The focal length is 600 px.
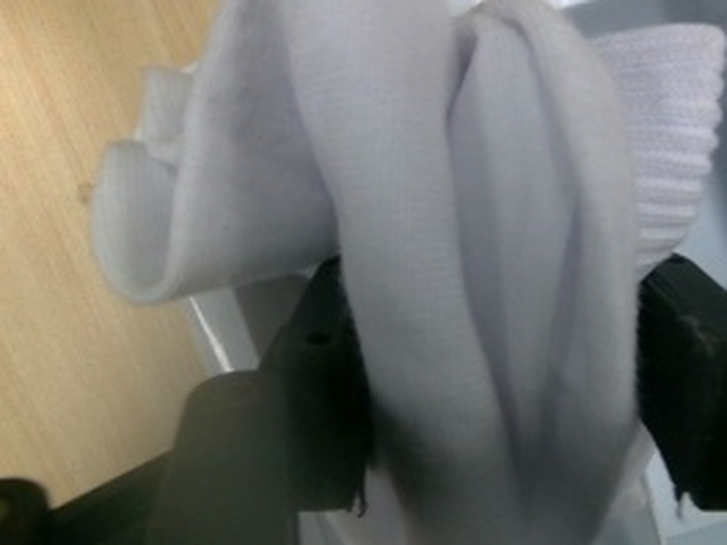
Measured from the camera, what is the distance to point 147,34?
16.9cm

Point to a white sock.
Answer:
(472, 257)

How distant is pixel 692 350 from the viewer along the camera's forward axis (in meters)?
0.07

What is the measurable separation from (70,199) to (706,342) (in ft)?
0.56

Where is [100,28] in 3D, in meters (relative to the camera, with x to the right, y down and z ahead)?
(-0.070, -0.066, 0.170)

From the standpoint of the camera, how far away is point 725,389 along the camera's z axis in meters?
0.07

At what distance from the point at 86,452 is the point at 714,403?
18.5cm

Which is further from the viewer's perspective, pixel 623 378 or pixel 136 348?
pixel 136 348

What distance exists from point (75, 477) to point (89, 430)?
16mm

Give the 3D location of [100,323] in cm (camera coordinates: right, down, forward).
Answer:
(-7.6, 1.5, 18.8)

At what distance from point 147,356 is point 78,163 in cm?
5.8

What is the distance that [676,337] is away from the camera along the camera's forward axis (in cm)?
7.3

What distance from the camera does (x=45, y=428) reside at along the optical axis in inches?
7.75

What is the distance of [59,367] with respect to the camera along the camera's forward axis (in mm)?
192

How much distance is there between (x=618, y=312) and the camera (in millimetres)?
73

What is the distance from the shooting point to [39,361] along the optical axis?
0.19 metres

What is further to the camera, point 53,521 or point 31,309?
point 31,309
